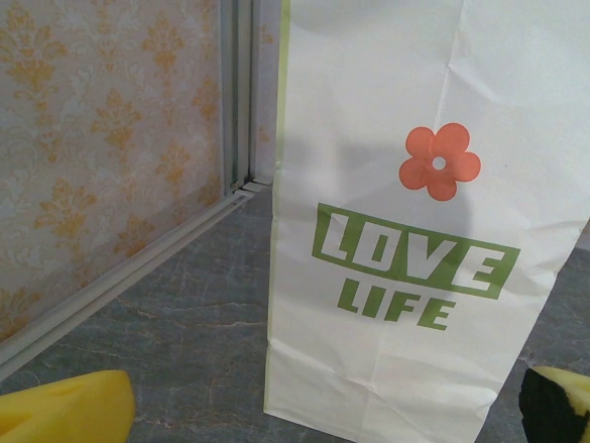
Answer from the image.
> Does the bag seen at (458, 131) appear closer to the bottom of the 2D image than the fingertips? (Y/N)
N
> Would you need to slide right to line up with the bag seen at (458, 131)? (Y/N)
Y
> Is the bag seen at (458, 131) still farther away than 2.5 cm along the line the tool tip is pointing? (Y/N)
Y
